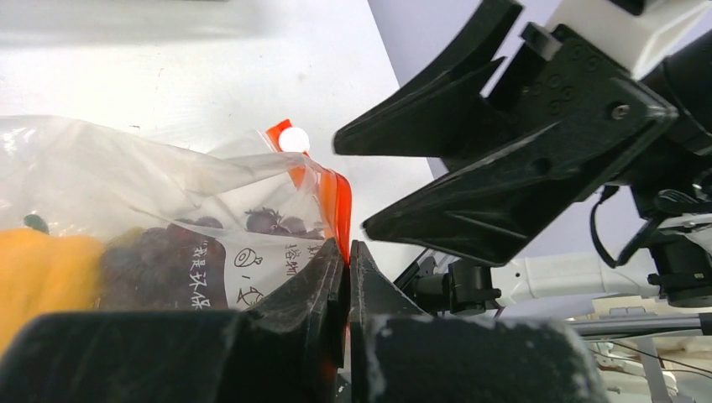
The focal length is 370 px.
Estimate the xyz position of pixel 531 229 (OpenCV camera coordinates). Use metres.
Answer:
(0.085, 0.012, 0.180)

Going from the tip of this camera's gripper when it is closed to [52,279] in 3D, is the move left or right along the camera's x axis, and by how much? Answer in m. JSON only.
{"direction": "left", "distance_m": 0.221}

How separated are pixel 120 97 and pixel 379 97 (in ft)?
1.568

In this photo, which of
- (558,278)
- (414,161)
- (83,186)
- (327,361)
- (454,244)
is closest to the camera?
(327,361)

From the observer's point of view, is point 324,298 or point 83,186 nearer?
point 324,298

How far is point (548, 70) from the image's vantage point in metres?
0.175

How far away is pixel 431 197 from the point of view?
0.541 ft

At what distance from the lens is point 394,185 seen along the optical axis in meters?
0.678

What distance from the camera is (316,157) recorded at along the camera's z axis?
1.712ft

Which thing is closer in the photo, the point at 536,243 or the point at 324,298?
the point at 324,298

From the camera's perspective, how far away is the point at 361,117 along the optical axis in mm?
204

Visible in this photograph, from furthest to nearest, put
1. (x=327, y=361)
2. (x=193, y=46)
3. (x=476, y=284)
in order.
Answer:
(x=476, y=284) > (x=193, y=46) > (x=327, y=361)

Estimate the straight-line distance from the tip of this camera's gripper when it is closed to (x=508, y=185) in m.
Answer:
0.074

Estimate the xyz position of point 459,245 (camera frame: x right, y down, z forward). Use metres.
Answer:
(0.051, 0.021, 0.190)

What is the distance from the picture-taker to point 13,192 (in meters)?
0.264

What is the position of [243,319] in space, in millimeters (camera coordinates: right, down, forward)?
(-12, 12, 37)

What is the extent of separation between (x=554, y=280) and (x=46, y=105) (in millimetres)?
581

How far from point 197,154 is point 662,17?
35.2 cm

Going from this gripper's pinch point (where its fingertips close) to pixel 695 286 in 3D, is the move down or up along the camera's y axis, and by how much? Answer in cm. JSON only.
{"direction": "down", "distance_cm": 7.4}

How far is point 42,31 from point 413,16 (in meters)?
0.662

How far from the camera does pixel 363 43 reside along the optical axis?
0.721 meters

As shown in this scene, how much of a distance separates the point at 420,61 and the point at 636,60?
69.1 centimetres

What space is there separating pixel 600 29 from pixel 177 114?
14.16 inches

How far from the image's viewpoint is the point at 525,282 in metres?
0.511

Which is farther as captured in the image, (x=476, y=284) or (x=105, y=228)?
(x=476, y=284)

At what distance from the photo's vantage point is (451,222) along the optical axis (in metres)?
0.177

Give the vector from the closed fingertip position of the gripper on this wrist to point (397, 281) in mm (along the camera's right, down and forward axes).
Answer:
(65, 109, 455)
